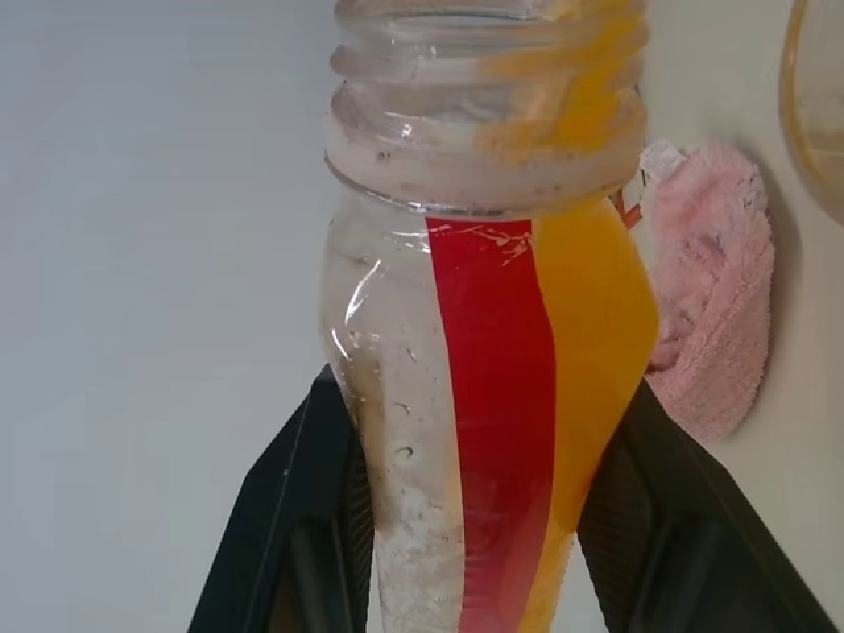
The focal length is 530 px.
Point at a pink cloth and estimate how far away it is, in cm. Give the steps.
Pixel: (710, 277)
Edges: (708, 442), (712, 143)
Span in pixels = √((712 − 708)² + (442 − 143)²) = 299 px
Real span ≈ 19.0 cm
Depth = focal length × real span ÷ span in pixels = 530 × 19.0 ÷ 299 = 33.7 cm
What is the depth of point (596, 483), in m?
0.074
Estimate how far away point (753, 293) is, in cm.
28.4
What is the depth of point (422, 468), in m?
0.069
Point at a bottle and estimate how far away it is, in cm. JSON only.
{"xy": [491, 310], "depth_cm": 5.9}
